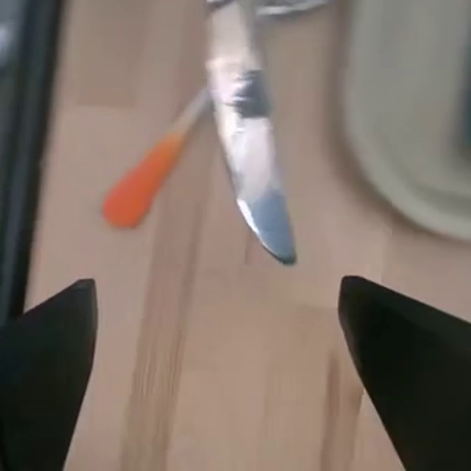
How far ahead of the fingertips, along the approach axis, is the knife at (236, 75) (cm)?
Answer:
about 14.4 centimeters
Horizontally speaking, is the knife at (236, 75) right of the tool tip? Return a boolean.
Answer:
true
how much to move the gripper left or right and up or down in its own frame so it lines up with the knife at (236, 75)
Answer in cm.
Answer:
right: 2.2 centimeters and up: 4.8 centimeters
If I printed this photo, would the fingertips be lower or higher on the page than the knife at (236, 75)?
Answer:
lower
